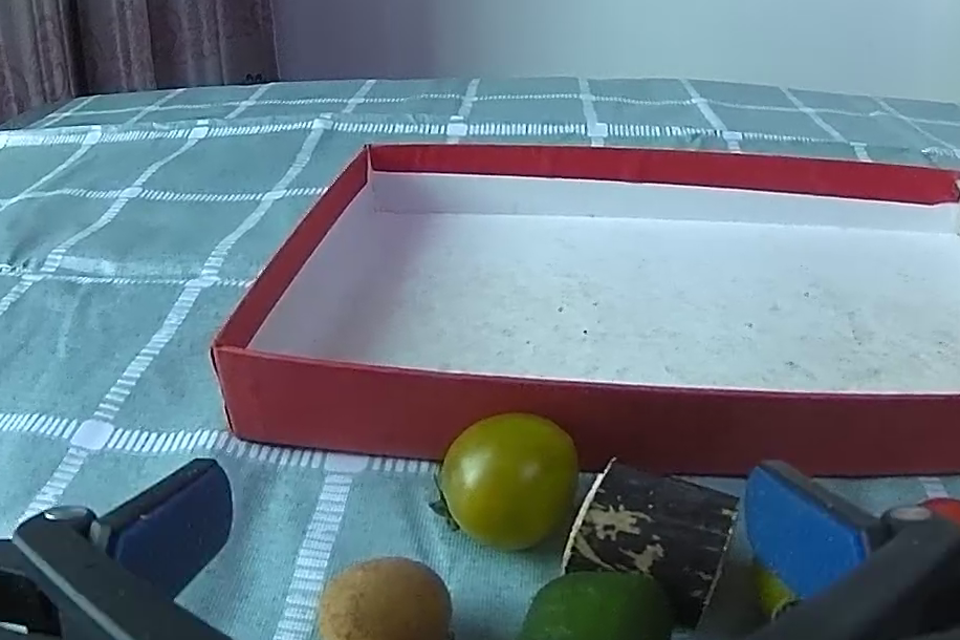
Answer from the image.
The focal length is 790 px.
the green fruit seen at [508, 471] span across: 3 centimetres.
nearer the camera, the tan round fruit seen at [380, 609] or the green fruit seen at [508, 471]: The tan round fruit.
